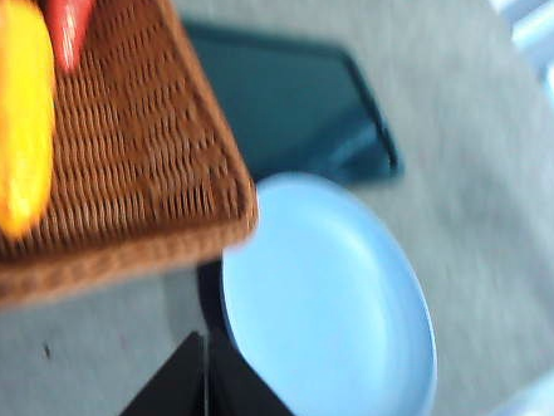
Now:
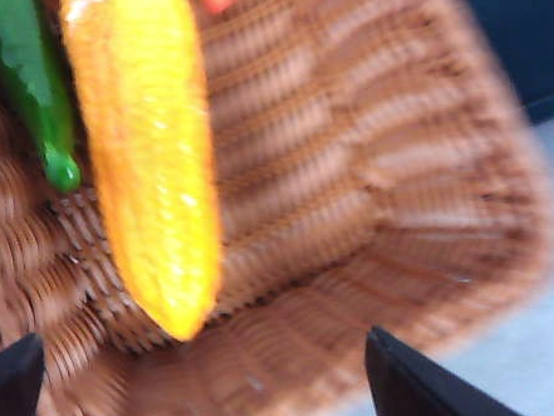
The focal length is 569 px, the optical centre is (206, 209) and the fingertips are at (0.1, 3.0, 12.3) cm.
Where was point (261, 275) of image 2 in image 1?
[69, 229]
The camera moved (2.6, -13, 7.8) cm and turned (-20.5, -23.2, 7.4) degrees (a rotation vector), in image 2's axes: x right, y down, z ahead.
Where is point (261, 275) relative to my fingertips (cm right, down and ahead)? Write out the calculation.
Same point in image 1: (69, 229)
Lens distortion: small
Without the rotation = (69, 229) rotated by (20.5, 23.2, -7.4) degrees = (294, 21)
Disparity in y = 21 − 275 = -254 px
Pixels from centre = 21 − 209 = -188 px
Depth = (focal length × move down − pixels from centre × move ahead) ÷ disparity = (569 × (-13) − (-188) × 7.8) ÷ (-254) = (-7397 − (-1466.4)) ÷ (-254) = -5930.6 ÷ (-254) = 23.3 cm
Right of the camera = (x − centre x) × depth ÷ focal length = (261 − 206) × 23.3 ÷ 569 = 2.3 cm
Down from the camera = (y − centre y) × depth ÷ focal length = (275 − 209) × 23.3 ÷ 569 = 2.7 cm
From the fingertips = (right, down, depth) − fingertips = (2.3, 2.7, 23.3) − (0.1, 3.0, 12.3) = (2.2, -0.3, 11.0) cm
Is that point where the fingertips would close? no
